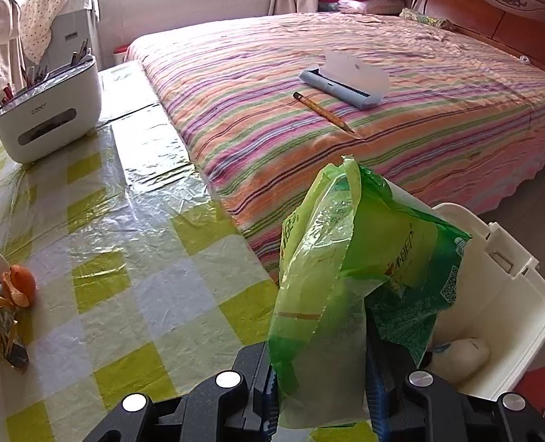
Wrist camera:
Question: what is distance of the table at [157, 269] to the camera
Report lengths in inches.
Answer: 9.8 inches.

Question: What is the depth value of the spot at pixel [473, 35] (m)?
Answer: 1.503 metres.

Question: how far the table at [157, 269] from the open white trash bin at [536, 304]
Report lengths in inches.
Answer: 13.8 inches.

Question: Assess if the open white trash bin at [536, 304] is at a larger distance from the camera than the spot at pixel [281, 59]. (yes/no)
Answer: No.

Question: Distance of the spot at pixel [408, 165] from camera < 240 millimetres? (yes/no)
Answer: No.

